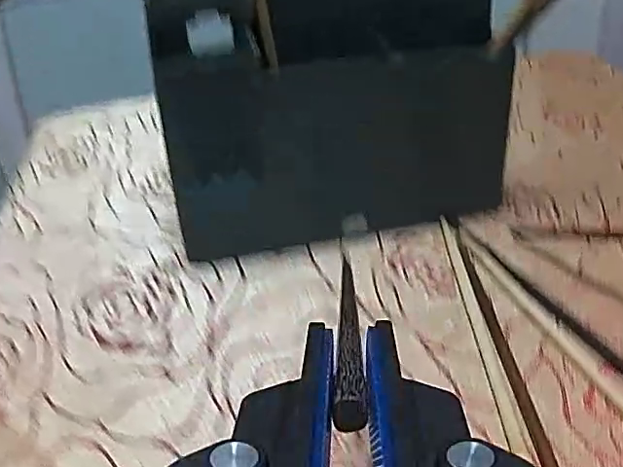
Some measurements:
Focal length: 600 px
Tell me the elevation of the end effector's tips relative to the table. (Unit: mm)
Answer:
119
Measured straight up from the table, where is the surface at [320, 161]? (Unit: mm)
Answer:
59
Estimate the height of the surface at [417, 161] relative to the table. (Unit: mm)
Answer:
48
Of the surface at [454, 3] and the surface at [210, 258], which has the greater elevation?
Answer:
surface at [454, 3]
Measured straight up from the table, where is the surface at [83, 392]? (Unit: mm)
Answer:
0
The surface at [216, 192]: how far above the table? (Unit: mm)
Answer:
49
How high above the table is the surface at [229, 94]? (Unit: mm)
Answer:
106
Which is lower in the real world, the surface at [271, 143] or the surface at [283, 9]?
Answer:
surface at [271, 143]
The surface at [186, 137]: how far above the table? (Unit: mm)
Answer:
85
